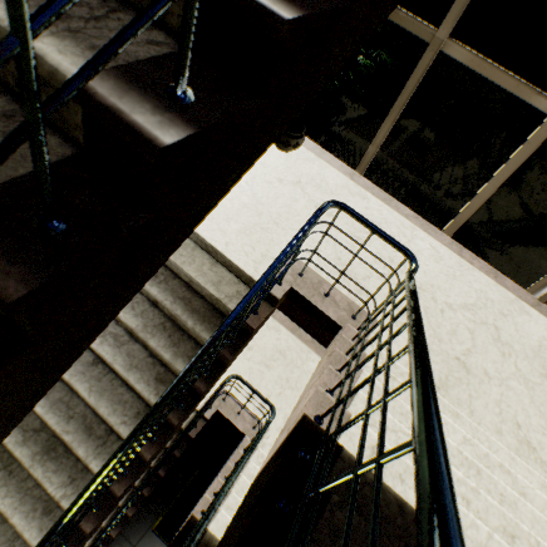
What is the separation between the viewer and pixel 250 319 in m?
3.63

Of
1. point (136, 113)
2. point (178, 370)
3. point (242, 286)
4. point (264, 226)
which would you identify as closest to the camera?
point (136, 113)

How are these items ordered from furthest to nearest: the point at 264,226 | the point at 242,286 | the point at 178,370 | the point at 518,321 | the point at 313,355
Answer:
the point at 313,355, the point at 518,321, the point at 264,226, the point at 242,286, the point at 178,370

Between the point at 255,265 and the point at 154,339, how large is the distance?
1113 mm

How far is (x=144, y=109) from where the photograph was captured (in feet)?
2.34

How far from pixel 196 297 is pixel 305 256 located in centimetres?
114

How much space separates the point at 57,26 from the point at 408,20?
14.1 ft

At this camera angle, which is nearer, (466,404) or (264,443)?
(466,404)

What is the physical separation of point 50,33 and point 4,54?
40 centimetres

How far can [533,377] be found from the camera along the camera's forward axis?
4032 mm

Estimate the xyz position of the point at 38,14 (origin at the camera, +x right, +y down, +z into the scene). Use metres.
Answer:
(-0.28, -0.31, 0.46)

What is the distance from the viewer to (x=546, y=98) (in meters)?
3.75

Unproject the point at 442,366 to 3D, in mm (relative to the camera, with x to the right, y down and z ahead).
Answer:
(1555, 850, 3754)

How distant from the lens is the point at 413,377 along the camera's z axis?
1088 mm

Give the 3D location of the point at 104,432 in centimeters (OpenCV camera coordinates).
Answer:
(-146, 136, 358)

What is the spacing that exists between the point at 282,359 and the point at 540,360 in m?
4.08

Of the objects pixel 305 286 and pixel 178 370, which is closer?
pixel 178 370

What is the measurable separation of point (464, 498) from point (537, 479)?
1290 mm

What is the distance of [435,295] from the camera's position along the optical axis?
4.28m

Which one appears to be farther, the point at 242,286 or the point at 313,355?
the point at 313,355

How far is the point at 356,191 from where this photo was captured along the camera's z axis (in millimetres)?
4946

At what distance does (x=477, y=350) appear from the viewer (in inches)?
158

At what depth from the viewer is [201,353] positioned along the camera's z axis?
2812 mm
